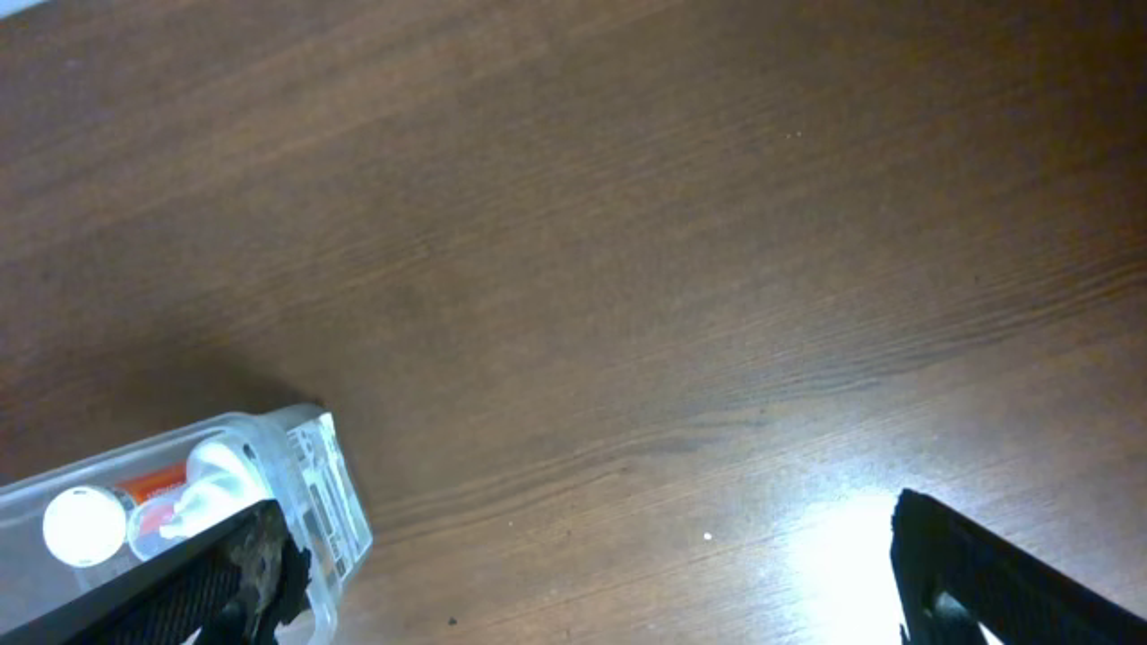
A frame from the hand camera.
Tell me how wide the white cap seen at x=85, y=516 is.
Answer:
3.6 cm
